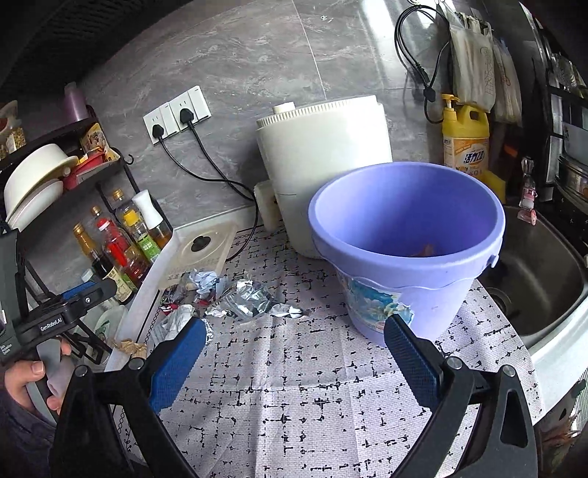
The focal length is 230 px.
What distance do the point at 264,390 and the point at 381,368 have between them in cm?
14.2

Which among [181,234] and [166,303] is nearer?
[166,303]

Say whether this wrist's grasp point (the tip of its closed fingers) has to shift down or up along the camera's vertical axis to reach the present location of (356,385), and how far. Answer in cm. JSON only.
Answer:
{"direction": "down", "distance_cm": 11.3}

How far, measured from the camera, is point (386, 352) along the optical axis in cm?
23.6

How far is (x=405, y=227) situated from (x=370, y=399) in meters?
0.23

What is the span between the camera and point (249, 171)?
51.3 cm

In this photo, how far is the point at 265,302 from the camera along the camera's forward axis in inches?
12.58

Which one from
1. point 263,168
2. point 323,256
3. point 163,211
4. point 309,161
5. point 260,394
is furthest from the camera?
point 163,211

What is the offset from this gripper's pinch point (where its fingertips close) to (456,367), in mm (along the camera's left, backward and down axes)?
(-59, 70, 6)

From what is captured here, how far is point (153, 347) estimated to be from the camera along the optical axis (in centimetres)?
33.5

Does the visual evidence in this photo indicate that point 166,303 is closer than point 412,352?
No

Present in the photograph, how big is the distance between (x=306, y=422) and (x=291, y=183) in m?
0.31

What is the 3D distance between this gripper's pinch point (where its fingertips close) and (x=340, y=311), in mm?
194

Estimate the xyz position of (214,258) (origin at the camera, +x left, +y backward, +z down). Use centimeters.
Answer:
(16.7, -45.4, 1.3)

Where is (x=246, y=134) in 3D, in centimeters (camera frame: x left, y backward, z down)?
(11.0, -45.8, -26.9)

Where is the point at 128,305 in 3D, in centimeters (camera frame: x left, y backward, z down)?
(43.7, -46.4, 13.8)

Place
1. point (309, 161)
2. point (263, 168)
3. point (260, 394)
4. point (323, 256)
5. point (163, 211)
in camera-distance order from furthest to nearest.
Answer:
1. point (163, 211)
2. point (263, 168)
3. point (309, 161)
4. point (260, 394)
5. point (323, 256)

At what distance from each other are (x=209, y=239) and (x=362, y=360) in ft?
1.44

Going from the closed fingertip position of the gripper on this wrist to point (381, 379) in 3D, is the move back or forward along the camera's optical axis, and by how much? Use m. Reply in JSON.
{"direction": "forward", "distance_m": 0.082}

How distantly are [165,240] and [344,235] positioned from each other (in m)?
0.50

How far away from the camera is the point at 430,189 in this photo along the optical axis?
0.24 meters

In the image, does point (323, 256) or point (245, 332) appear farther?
point (245, 332)

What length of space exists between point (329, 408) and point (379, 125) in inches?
13.84

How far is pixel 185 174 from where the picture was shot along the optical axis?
20.01 inches

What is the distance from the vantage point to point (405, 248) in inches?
11.87

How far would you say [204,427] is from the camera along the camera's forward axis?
20.5 centimetres

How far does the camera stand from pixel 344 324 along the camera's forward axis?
28.7cm
